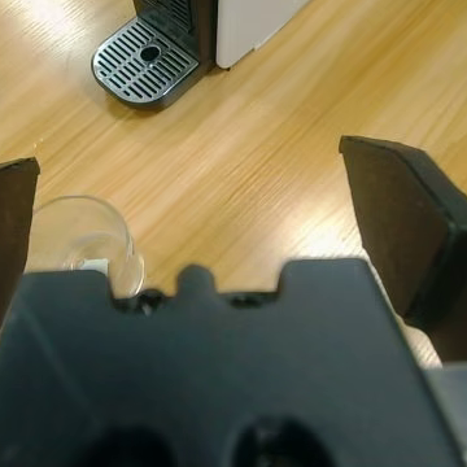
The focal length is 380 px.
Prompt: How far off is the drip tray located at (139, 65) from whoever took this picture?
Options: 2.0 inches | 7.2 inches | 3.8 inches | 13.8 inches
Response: 13.8 inches

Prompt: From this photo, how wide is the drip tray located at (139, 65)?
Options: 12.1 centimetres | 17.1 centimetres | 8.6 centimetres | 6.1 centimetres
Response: 8.6 centimetres

